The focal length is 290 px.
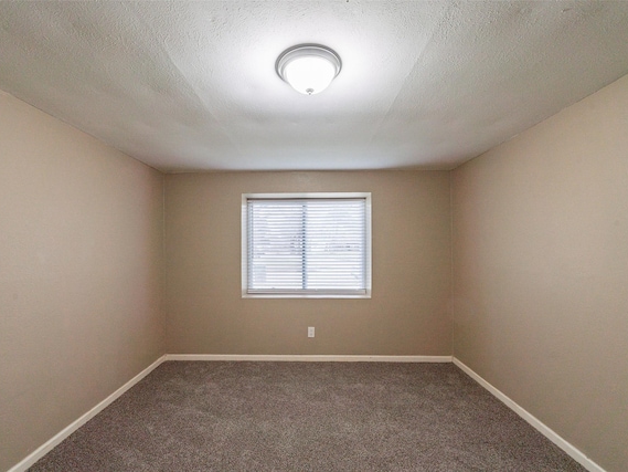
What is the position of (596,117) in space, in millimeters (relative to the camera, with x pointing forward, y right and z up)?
(1769, 1622, 681)

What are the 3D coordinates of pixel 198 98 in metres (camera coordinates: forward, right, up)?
(1.69, -0.69, 0.81)

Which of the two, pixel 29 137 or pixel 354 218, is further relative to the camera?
pixel 354 218

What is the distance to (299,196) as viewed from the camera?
11.7 ft

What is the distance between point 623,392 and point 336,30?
7.63 feet

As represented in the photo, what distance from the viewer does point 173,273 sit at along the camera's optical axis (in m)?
3.41

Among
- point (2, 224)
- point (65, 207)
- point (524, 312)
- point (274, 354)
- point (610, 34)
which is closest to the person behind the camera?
point (610, 34)

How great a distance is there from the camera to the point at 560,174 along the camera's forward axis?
202 centimetres

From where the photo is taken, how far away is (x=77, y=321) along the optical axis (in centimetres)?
208

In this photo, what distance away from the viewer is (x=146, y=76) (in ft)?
4.76

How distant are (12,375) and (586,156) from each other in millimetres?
3641

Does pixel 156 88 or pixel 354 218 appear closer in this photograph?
pixel 156 88

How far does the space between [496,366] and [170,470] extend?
267cm

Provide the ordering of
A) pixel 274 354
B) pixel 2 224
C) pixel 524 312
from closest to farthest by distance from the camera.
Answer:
pixel 2 224 < pixel 524 312 < pixel 274 354

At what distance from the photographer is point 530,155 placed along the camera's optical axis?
89.7 inches

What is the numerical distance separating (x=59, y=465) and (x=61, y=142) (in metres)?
2.10

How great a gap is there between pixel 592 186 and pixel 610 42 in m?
0.81

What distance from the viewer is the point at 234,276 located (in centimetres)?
343

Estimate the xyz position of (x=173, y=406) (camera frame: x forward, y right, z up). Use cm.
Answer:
(239, -119, -143)

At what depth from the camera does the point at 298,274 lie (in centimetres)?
363

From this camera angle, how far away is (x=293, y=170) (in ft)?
11.2

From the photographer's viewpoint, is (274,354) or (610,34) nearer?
(610,34)

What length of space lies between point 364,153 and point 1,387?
3.05 meters
